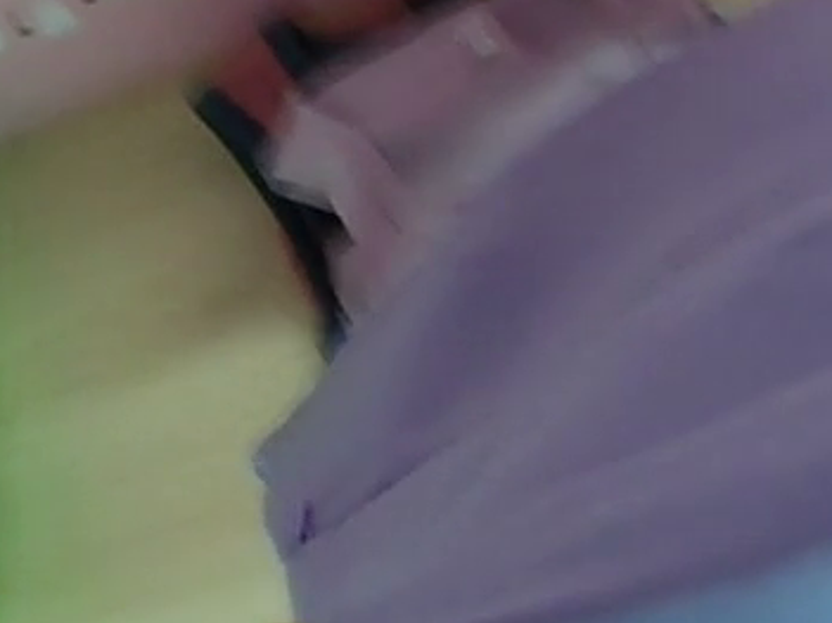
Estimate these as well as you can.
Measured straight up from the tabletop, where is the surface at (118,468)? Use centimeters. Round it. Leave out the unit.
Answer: 0
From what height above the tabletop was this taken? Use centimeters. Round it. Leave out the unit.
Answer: 50
